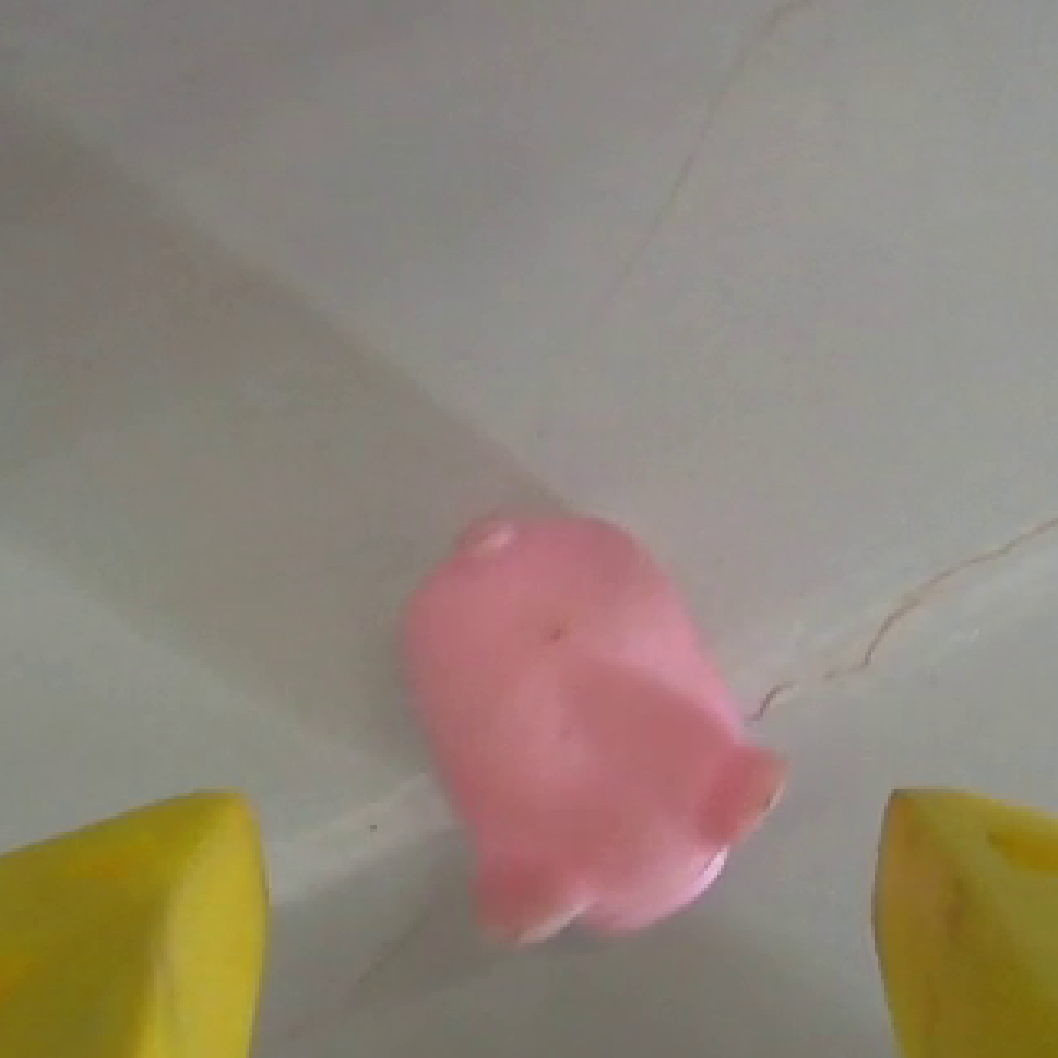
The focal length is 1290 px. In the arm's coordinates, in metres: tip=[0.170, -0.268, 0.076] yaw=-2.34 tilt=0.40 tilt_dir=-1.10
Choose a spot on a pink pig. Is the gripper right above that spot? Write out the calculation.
Pink pig: pixel (601, 771)
Spot straight below the gripper: (530, 728)
Offset right in the image ≈ 0.006 m
Offset up in the image ≈ -0.005 m
Image right, in the arm's axes = (cos(yaw), sin(yaw)) = (cos(-2.34), sin(-2.34)) = (-0.696, -0.718)
Image up, in the arm's axes = (-sin(yaw), cos(yaw)) = (0.718, -0.696)
Move = offset right × image right + offset up × image up = 0.006 × (-0.696, -0.718) + (-0.005) × (0.718, -0.696) = (-0.008, -0.001) m
New position = tip + move = (0.170, -0.268) + (-0.008, -0.001) = (0.162, -0.269) m
Length of the move = √((-0.008)² + (-0.001)²) = 0.008 m
Lined up (within 0.02 m)? 0.008 < 0.02, so yes
